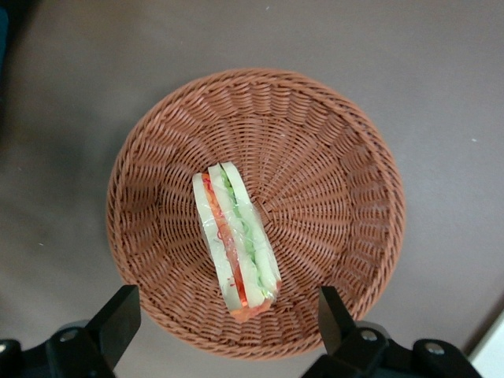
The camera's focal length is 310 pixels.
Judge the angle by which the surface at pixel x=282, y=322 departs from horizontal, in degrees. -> about 58 degrees
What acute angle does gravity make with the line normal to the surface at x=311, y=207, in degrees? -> about 2 degrees
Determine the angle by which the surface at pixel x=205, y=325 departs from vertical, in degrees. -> about 33 degrees
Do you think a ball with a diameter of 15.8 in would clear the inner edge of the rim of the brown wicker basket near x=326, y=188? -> nope
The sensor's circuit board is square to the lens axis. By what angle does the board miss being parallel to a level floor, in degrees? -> about 7 degrees
